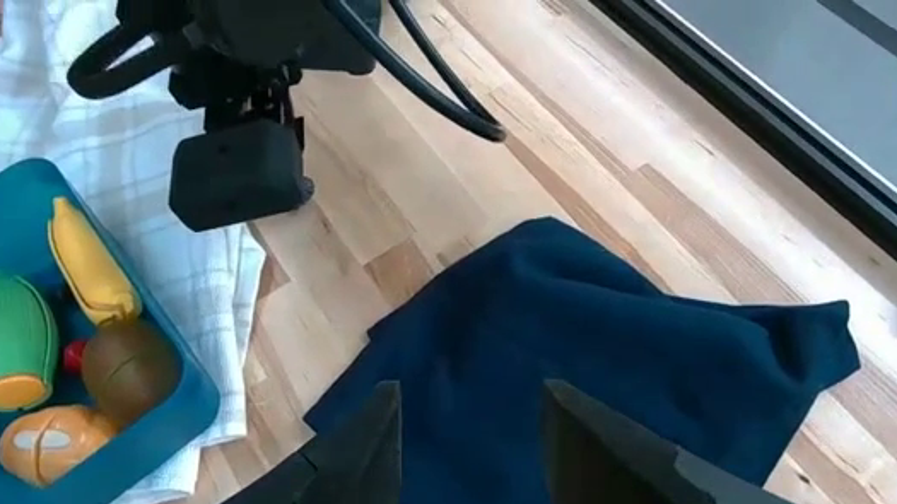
Quick one: is the banana under 60 mm wide?
yes
What is the distance between the camera and the green fruit?
~301 mm
Distance between the orange wedge at (46, 439) and the green fruit at (5, 334) please
~67 mm
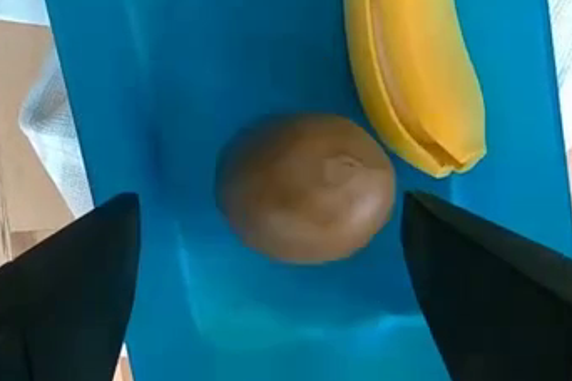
Quick one: is the brown round fruit under 100 mm wide?
yes
What is the distance between the camera and the brown round fruit?
~150 mm
Distance between the yellow banana at (417, 20) and the brown round fruit at (308, 187) please
~63 mm
